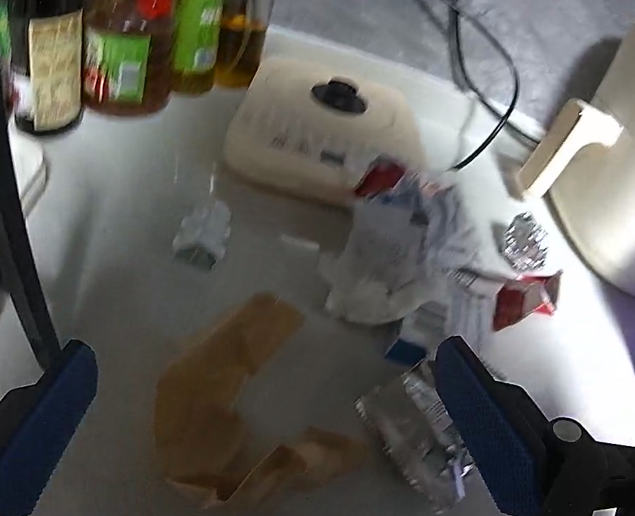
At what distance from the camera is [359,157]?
0.337m

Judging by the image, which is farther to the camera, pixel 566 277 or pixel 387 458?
pixel 566 277

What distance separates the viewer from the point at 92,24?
0.265 m

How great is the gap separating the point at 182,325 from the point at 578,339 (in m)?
0.313

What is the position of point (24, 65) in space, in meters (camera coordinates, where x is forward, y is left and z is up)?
(0.232, 0.206, 0.136)

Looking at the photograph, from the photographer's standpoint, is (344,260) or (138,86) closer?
(344,260)

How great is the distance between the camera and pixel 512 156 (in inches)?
20.38

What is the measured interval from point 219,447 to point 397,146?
0.291 m

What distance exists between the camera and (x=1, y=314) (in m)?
0.184

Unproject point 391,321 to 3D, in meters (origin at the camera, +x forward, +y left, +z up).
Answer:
(0.262, -0.046, -0.039)

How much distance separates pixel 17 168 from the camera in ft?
0.752

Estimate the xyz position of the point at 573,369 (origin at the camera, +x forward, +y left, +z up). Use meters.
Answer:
(0.290, -0.204, -0.090)

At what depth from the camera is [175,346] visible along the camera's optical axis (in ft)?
0.697

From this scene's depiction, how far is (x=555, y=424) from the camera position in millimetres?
76

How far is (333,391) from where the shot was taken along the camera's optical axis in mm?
224

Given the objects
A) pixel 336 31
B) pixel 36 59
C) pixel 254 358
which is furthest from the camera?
pixel 336 31

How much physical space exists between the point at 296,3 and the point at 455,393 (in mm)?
451

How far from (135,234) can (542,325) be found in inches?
12.24

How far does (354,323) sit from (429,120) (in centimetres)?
33.4

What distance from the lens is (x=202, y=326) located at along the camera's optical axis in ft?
0.741

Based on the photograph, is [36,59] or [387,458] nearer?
[387,458]

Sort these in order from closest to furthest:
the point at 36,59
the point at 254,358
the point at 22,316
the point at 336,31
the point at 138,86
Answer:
1. the point at 22,316
2. the point at 254,358
3. the point at 36,59
4. the point at 138,86
5. the point at 336,31

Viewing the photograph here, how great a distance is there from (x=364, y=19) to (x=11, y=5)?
36.3 cm
